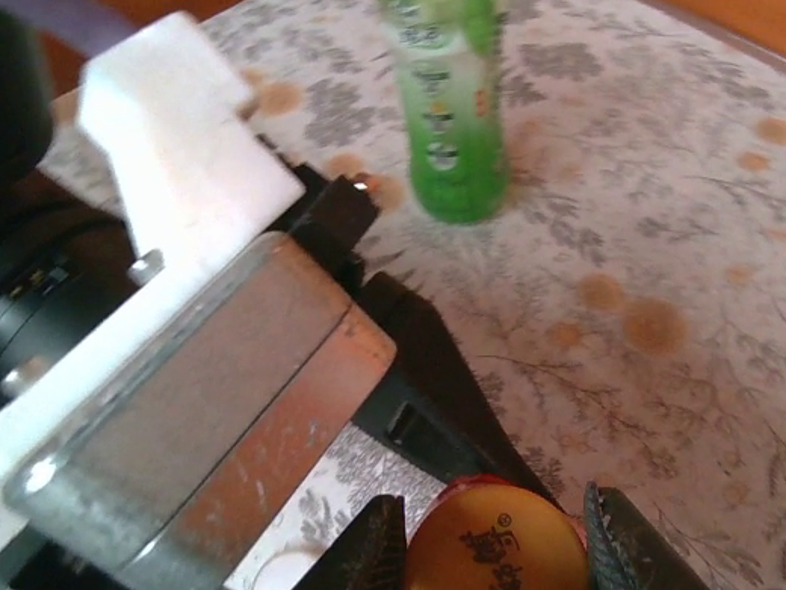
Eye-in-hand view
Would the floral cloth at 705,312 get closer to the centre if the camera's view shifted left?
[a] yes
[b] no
b
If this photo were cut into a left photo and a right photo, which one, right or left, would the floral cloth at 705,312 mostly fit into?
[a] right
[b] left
a
